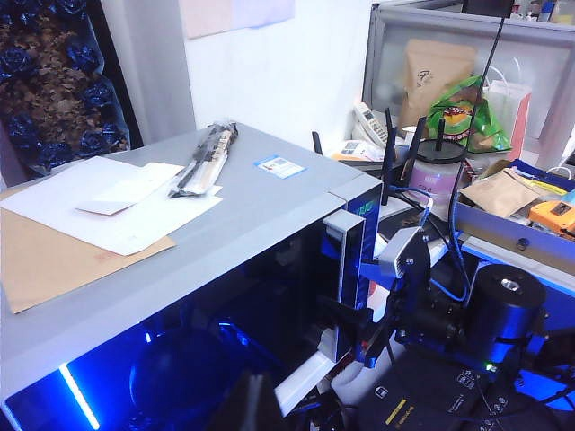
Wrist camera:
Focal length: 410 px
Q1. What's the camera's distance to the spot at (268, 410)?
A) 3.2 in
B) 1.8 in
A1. A)

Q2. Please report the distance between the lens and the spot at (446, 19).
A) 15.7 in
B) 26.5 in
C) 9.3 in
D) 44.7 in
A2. D)

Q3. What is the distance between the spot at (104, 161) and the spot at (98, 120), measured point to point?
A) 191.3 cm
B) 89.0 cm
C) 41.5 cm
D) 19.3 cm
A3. D)

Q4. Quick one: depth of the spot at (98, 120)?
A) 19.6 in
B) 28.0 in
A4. B)

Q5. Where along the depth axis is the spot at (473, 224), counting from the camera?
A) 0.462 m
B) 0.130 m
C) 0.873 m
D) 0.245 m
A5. C)

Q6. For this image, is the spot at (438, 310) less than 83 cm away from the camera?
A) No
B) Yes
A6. B)

